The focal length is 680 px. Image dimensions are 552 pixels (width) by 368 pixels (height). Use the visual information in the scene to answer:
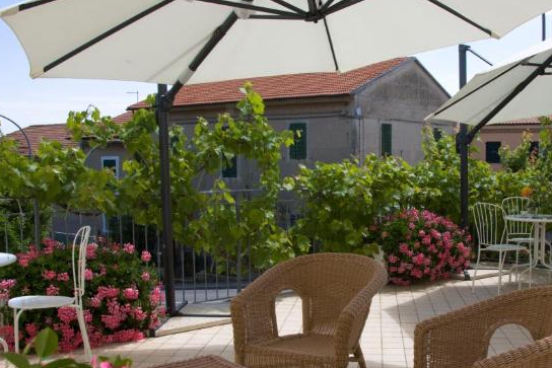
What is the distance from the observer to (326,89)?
18.9 meters

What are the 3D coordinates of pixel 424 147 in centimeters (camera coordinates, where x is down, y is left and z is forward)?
(-52, -212, 961)

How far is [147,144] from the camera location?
19.5 ft

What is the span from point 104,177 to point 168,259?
33.9 inches

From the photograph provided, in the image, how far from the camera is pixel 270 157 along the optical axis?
6.36 meters

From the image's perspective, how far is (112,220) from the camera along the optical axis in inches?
287

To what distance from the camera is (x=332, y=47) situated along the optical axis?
4594 mm

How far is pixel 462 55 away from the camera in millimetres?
7759

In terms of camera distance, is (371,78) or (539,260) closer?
(539,260)

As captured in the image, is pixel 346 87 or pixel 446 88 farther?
pixel 446 88

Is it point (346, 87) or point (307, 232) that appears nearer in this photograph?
point (307, 232)

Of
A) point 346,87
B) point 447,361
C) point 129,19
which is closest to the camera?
point 447,361

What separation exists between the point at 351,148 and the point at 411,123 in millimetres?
3821

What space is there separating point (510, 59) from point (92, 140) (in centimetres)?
344

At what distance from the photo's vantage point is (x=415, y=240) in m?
7.08

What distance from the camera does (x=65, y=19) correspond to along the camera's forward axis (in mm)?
3616

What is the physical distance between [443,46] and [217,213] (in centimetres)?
269

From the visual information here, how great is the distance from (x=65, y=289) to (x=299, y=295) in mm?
2098

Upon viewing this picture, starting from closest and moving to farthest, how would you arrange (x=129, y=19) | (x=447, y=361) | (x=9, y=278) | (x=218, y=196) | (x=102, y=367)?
1. (x=102, y=367)
2. (x=447, y=361)
3. (x=129, y=19)
4. (x=9, y=278)
5. (x=218, y=196)

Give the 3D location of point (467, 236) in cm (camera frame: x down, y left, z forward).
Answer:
(59, -215, 750)

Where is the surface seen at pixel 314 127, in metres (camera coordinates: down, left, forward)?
(-1.56, -1.08, 19.02)

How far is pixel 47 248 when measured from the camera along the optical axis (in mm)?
5241

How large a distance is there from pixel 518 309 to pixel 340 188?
4.52 m
